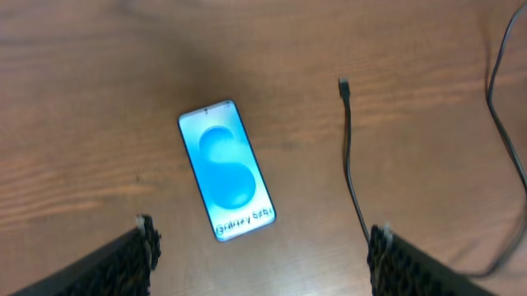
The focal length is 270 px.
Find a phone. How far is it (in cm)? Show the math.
Position in the image: (227, 173)
Endpoints: (203, 107), (248, 231)
Size in the image = sqrt((248 - 203)**2 + (231 - 107)**2) = 132 px
Real size ~ 15.8 cm
Depth = focal length * real size / size in the image = 270 * 15.8 / 132 = 32.3 cm
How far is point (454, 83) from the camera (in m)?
0.378
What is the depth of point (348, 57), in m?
0.371
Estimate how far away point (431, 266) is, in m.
0.068
